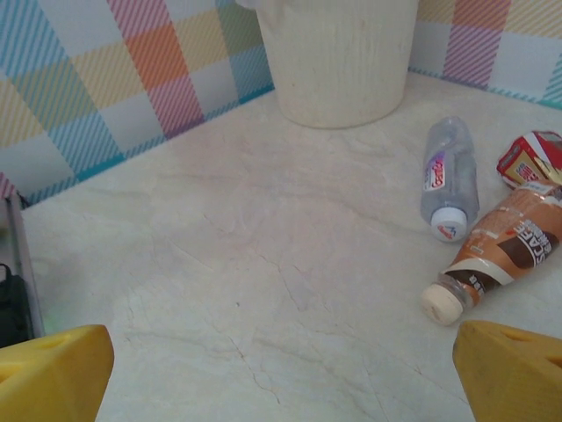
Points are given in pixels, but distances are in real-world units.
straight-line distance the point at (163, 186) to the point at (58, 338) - 0.45m.
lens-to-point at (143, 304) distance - 0.36m.
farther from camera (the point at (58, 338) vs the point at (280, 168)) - The point at (280, 168).
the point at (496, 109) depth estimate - 0.52m.
